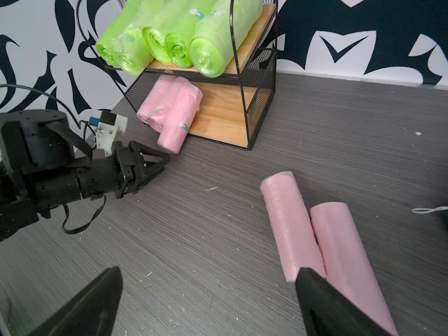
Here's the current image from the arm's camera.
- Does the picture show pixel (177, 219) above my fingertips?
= Yes
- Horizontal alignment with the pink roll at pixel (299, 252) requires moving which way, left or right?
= right
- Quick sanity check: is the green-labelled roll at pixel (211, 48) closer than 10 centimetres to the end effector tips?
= No
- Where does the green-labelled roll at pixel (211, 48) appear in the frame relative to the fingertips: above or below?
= Above
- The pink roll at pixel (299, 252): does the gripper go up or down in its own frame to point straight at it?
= down
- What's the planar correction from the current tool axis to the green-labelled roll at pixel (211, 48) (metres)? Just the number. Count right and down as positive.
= [-0.002, -0.108]
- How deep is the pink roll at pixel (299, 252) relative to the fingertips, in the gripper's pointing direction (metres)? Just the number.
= 0.106
